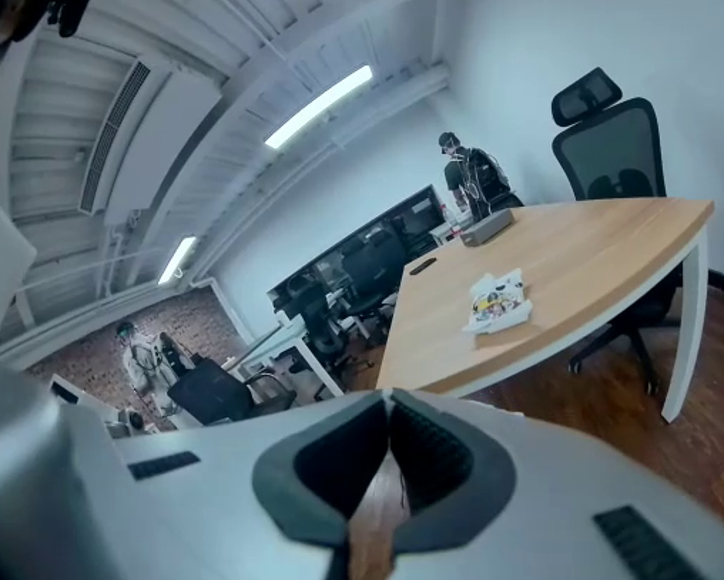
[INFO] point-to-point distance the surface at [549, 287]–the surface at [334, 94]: 7 ft.
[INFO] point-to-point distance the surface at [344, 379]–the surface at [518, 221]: 7 ft.
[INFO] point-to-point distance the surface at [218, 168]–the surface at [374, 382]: 11 ft.
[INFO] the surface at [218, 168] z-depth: 8 ft.
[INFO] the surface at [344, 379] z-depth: 7 ft.
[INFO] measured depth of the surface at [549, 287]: 1 ft.
